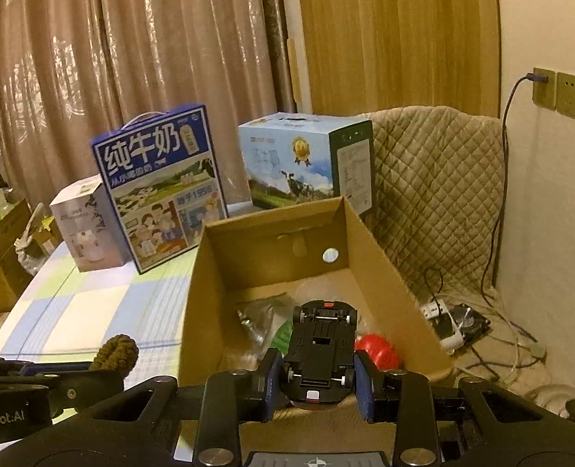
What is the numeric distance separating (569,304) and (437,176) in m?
0.444

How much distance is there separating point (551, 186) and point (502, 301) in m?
0.401

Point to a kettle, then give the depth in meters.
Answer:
[566, 408], 0.342 meters

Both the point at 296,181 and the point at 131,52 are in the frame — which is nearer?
the point at 296,181

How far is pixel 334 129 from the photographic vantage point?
1.917 feet

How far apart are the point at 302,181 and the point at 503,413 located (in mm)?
617

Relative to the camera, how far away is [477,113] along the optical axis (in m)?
0.762

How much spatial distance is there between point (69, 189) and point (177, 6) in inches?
45.81

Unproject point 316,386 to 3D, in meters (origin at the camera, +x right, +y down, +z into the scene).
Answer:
(0.011, 0.059, 0.123)

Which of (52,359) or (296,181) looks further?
(296,181)

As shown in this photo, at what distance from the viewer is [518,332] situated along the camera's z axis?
732mm

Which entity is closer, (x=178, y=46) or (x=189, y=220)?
(x=189, y=220)

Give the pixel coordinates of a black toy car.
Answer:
(323,339)

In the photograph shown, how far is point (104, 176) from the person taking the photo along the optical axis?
0.550 meters

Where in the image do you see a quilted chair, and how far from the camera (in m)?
[436, 187], 0.792 m

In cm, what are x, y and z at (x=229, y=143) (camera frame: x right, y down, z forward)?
(-27.7, -43.1, 158.9)

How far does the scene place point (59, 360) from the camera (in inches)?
18.45

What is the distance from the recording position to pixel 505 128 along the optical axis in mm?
747

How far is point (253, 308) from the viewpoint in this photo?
0.462m

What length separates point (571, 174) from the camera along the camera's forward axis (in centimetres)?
53.0
